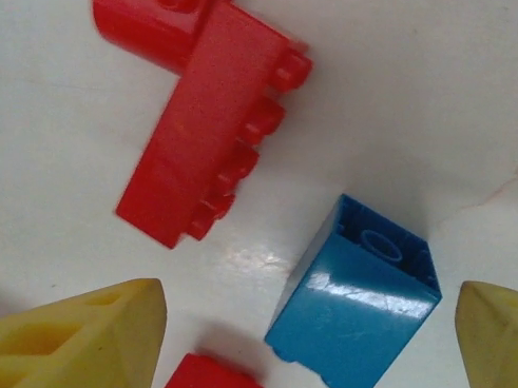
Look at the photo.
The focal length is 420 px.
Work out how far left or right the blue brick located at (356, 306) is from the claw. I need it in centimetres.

1.1 centimetres right

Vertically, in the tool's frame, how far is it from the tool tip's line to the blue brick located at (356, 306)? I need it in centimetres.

0.8 centimetres down

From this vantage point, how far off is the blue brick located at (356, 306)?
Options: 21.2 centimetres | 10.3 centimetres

10.3 centimetres

